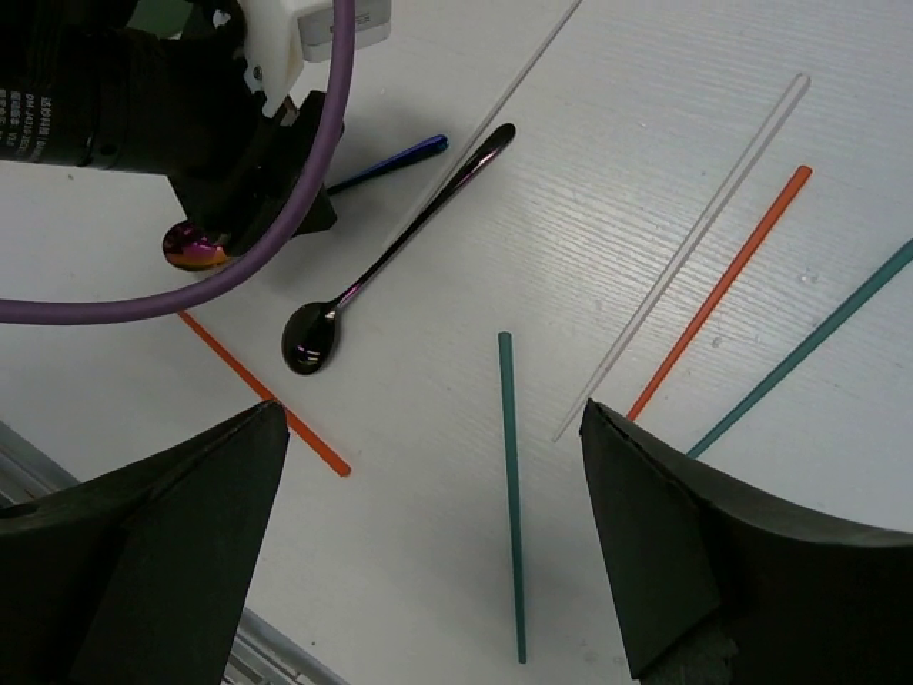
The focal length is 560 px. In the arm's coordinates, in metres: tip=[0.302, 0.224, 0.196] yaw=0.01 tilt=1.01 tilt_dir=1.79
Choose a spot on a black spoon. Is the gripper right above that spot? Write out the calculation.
Black spoon: pixel (311, 328)
Going straight down, the gripper lands at: (544, 409)
Offset right in the image ≈ -0.147 m
Offset up in the image ≈ 0.049 m
Image right, in the arm's axes = (cos(yaw), sin(yaw)) = (cos(0.01), sin(0.01)) = (1.000, 0.010)
Image up, in the arm's axes = (-sin(yaw), cos(yaw)) = (-0.010, 1.000)
Move = offset right × image right + offset up × image up = -0.147 × (1.000, 0.010) + 0.049 × (-0.010, 1.000) = (-0.147, 0.048) m
Goal = tip + move = (0.302, 0.224) + (-0.147, 0.048) = (0.155, 0.272) m
Distance to move = √((-0.147)² + 0.048²) = 0.155 m
Lined up (within 0.02 m)? 0.155 ≥ 0.02, so no
